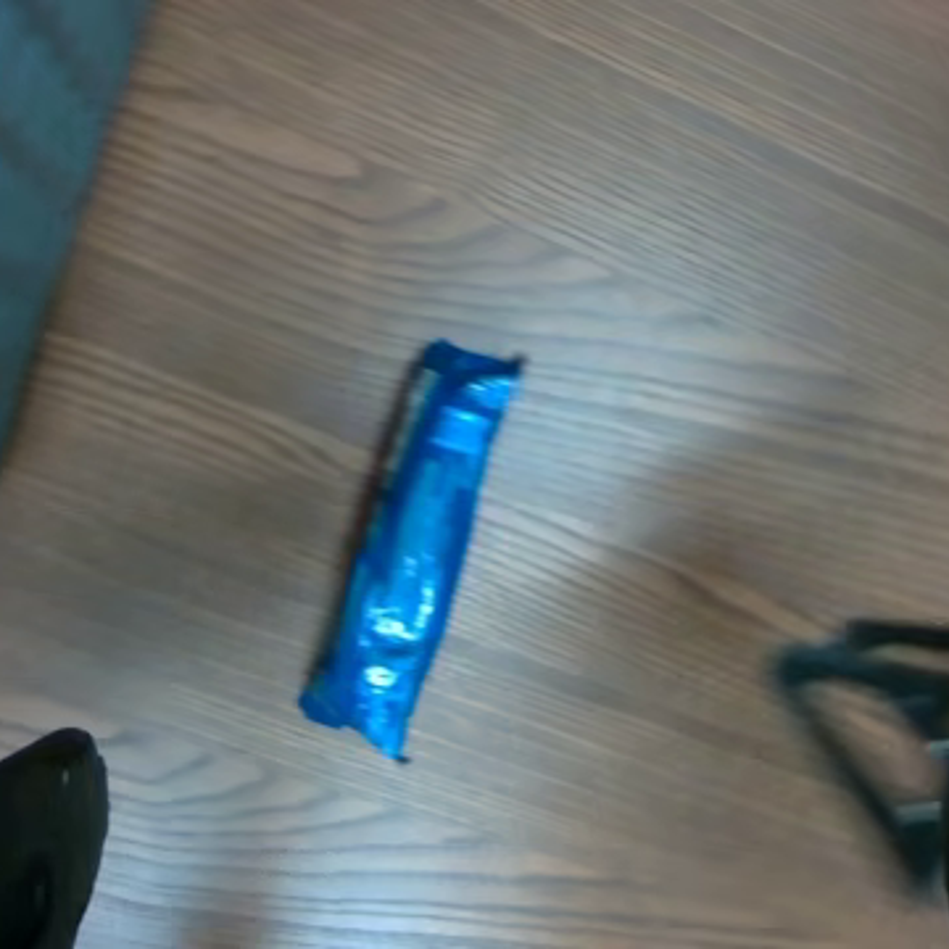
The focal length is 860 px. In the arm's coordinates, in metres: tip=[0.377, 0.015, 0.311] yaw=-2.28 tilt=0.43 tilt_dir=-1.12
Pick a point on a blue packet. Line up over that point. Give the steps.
Blue packet: at (370, 673)
Going straight down, the gripper lands at: (392, 512)
Error right in the image ≈ -0.010 m
Error up in the image ≈ -0.072 m
Image right, in the arm's axes = (cos(yaw), sin(yaw)) = (cos(-2.28), sin(-2.28)) = (-0.651, -0.759)
Image up, in the arm's axes = (-sin(yaw), cos(yaw)) = (0.759, -0.651)
Move = error right × image right + error up × image up = -0.010 × (-0.651, -0.759) + (-0.072) × (0.759, -0.651) = (-0.048, 0.054) m
New position = tip + move = (0.377, 0.015) + (-0.048, 0.054) = (0.329, 0.069) m
Distance to move = √((-0.048)² + 0.054²) = 0.072 m
Lined up before the move (within 0.02 m)? 0.072 ≥ 0.02, so no
